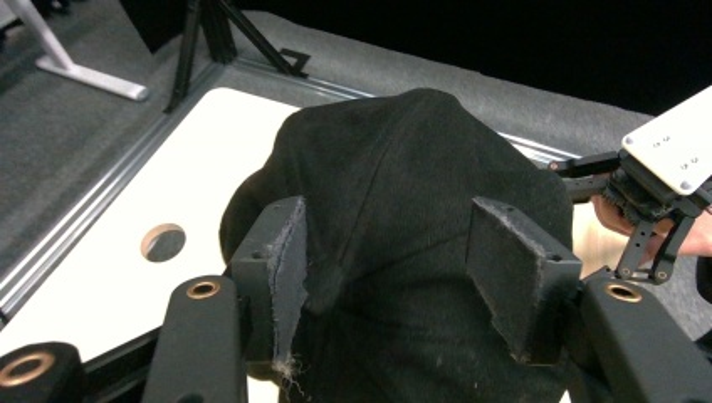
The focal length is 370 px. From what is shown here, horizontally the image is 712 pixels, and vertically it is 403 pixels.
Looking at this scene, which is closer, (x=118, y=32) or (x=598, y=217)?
(x=598, y=217)

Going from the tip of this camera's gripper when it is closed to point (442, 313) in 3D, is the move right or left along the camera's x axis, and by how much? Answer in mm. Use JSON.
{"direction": "right", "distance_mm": 23}

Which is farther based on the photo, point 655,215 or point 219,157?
point 219,157

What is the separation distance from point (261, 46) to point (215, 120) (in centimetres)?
115.6

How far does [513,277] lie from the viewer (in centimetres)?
8.2

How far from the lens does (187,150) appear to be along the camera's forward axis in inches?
19.14

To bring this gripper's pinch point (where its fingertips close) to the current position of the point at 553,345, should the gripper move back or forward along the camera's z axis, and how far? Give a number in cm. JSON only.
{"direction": "back", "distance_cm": 3.8}

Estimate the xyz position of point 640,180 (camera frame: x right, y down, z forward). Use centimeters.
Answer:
(22.8, -1.7, 28.9)

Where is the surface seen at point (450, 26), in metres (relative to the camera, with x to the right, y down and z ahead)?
(0.330, -0.613, 1.265)

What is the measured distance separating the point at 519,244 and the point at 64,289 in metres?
0.463

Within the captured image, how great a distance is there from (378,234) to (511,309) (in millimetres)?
65

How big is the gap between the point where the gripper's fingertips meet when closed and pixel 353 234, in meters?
0.032

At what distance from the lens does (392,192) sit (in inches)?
5.76

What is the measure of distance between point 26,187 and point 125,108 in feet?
1.463

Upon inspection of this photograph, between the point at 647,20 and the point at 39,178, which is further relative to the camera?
the point at 39,178

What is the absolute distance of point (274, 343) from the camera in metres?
0.076

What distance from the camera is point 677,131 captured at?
25.6 cm

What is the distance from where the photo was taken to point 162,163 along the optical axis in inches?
18.60

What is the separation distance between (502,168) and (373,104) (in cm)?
7.5

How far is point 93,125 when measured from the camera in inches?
55.79

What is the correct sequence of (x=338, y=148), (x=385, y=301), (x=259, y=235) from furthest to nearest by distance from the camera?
1. (x=338, y=148)
2. (x=385, y=301)
3. (x=259, y=235)

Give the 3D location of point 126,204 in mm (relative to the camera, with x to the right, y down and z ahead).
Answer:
(-278, 3, 438)

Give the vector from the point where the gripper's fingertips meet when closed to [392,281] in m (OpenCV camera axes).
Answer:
(0.004, 0.022, 0.022)

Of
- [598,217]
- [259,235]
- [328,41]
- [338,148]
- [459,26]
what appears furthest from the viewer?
[328,41]

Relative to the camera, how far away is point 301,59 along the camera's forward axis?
1669 millimetres

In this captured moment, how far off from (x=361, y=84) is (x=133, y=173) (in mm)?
968

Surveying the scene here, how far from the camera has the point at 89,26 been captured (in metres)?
1.772
